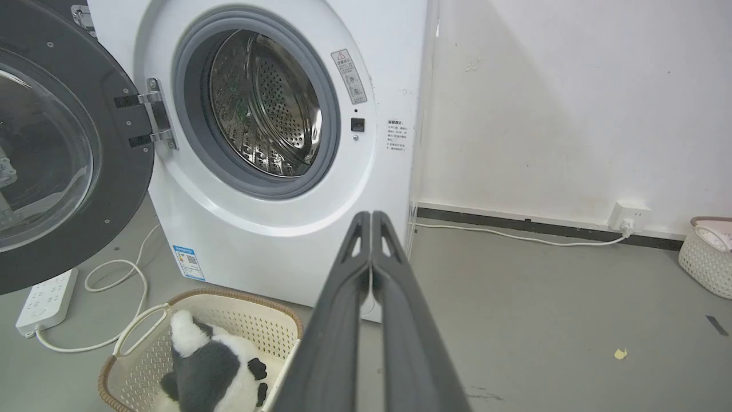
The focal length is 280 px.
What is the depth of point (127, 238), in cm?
99.2
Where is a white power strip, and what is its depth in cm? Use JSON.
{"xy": [59, 284], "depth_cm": 74.2}
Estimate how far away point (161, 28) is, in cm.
47.2
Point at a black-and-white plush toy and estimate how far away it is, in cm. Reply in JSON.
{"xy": [212, 384], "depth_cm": 44.3}
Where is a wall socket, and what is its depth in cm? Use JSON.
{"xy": [633, 210], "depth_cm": 87.5}
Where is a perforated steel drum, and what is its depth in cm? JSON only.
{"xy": [265, 106], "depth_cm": 79.2}
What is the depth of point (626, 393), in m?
0.533
